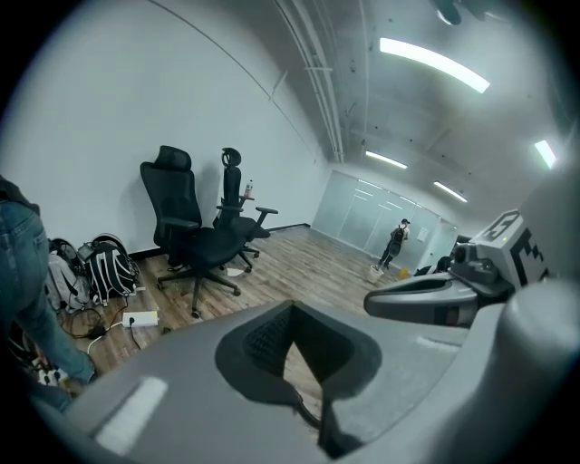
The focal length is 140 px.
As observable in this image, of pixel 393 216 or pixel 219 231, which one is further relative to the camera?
pixel 393 216

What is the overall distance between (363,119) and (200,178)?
413.9 centimetres

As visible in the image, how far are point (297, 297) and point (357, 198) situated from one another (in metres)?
4.61

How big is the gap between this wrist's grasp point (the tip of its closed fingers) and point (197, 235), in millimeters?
1185

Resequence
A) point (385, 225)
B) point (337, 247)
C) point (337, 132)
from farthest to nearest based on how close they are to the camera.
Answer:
1. point (385, 225)
2. point (337, 247)
3. point (337, 132)

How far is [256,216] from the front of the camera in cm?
248.1

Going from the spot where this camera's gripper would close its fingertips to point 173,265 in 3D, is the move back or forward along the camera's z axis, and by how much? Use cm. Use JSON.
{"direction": "forward", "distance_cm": 57.9}

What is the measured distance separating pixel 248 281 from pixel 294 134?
2.70 meters

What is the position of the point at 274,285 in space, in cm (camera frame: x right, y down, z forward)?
(-20.1, 53.5, 145.8)

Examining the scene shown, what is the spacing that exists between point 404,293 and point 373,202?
5.46 m

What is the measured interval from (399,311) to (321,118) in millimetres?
4312

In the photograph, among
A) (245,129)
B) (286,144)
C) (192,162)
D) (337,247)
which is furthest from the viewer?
(337,247)

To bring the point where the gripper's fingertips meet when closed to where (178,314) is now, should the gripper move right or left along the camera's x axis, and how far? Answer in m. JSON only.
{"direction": "left", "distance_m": 0.807}

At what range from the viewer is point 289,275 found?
1.73 metres

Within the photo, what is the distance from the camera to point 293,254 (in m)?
2.43

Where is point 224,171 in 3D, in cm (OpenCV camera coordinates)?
(-76.6, -73.7, 135.7)

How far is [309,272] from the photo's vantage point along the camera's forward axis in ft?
6.59

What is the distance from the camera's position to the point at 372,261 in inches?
155.16

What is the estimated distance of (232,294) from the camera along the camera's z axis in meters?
1.12

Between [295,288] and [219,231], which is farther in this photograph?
[295,288]

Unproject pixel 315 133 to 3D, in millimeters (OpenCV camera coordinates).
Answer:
(611, -2689, 3015)

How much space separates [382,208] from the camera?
4.44m

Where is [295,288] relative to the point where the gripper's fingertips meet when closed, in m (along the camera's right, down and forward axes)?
(0.034, 0.551, 1.420)

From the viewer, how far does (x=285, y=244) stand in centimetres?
278.2

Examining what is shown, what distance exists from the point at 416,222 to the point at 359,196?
2425mm

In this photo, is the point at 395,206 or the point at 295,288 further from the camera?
the point at 395,206

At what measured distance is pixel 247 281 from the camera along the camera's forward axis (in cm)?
136.0
